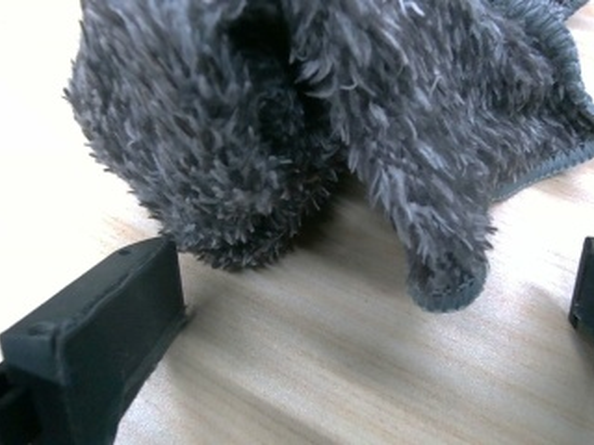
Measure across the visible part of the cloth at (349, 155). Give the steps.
Physical size ≈ 10.6 cm
Edge pixels: (95, 155), (591, 155)
Apparent size = 591 − 95 = 496 px
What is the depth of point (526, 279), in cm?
10.2
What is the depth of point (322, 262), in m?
0.10
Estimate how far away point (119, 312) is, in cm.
6.3
